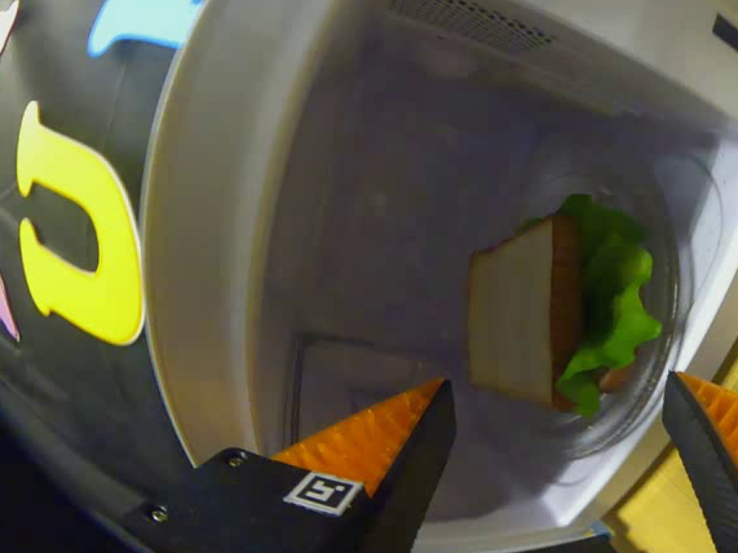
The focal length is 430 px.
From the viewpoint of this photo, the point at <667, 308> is 15.6 centimeters away.
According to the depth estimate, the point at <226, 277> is 10.7 centimeters from the camera.
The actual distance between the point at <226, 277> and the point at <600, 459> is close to 22.3 centimeters.
